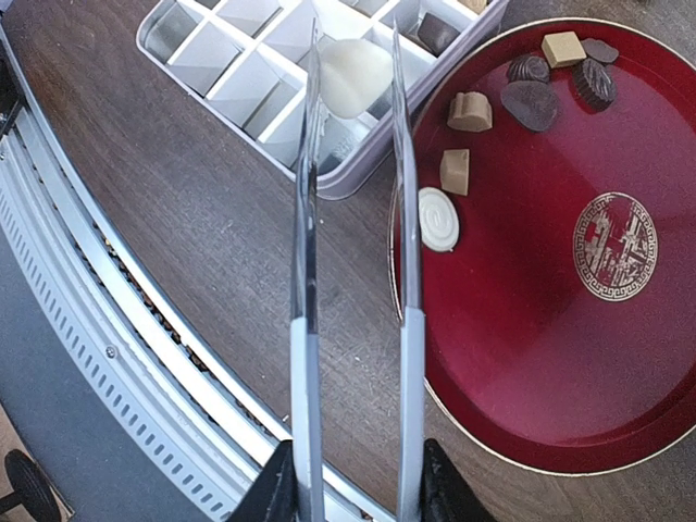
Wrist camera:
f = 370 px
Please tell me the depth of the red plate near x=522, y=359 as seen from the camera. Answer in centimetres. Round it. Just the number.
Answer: 21
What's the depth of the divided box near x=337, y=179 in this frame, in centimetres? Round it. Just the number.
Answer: 18
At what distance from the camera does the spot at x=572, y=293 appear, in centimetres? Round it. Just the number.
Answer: 20
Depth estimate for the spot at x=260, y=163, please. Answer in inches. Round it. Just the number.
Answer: 9
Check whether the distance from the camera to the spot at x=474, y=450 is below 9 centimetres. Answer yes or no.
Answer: no
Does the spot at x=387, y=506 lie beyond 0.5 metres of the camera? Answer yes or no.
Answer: no
